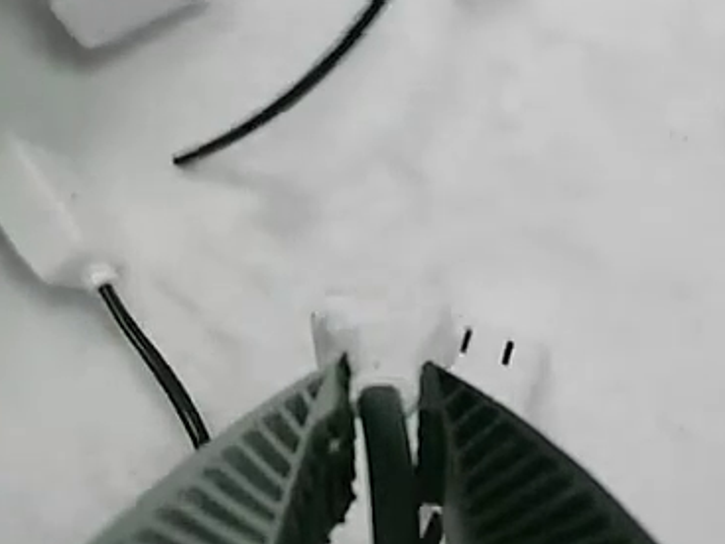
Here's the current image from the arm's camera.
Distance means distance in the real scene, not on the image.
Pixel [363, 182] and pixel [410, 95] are 0.029 m apart.
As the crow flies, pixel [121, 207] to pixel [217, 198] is 0.031 m.
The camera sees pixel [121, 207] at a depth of 0.277 m.
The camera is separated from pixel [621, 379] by 0.245 m.
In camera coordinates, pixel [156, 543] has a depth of 0.097 m.
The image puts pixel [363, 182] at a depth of 0.260 m.
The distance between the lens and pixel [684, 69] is 0.238 m.
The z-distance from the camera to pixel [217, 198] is 0.270 m.
